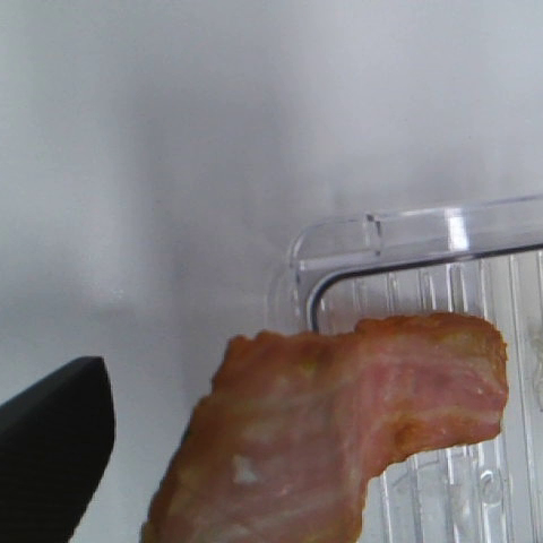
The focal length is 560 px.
**Exercise: find the lateral displacement from the fingertips to the bacon at [306, 415].**
0.5 centimetres to the left

